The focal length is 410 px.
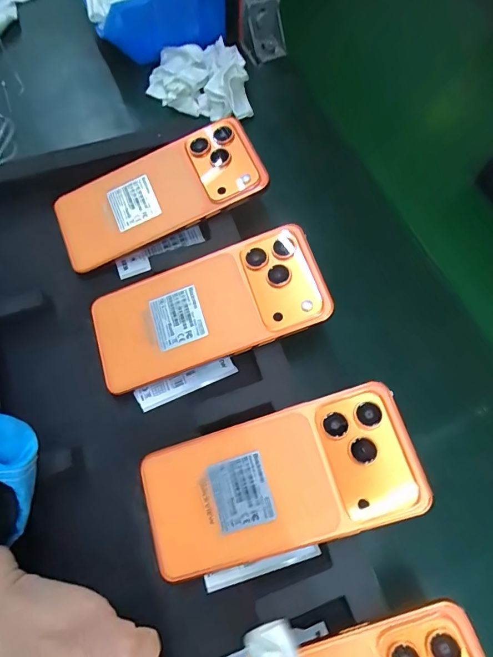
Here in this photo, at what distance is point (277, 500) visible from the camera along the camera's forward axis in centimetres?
24.3

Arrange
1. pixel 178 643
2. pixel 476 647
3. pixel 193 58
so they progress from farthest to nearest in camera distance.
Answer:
pixel 193 58 → pixel 178 643 → pixel 476 647

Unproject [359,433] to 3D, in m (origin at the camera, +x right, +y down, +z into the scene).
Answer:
(0.066, 0.062, 0.239)

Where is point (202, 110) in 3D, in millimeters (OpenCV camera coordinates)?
(-41, -204, 381)

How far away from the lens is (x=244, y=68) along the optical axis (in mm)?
389

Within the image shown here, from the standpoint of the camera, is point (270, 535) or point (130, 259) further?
point (130, 259)

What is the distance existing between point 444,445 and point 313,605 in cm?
13.9

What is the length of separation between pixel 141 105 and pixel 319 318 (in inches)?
11.44

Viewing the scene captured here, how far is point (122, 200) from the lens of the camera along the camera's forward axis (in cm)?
31.9

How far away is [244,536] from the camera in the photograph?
0.241m

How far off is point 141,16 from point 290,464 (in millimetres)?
368

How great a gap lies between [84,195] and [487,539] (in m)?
0.387

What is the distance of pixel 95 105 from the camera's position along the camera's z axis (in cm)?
44.2

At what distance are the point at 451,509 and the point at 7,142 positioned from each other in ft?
1.554

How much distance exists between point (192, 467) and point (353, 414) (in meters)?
0.105

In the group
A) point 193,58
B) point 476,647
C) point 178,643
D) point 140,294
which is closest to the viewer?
point 476,647

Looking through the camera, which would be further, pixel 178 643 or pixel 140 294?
pixel 140 294

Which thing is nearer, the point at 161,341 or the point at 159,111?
the point at 161,341

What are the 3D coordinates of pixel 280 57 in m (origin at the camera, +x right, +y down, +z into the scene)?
(0.033, -0.267, 0.403)

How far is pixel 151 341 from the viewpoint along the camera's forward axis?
28.5cm

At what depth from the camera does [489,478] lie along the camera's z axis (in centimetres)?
28.4

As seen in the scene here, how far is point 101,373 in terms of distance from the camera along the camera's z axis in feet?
0.958

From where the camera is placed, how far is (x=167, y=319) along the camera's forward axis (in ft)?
0.942
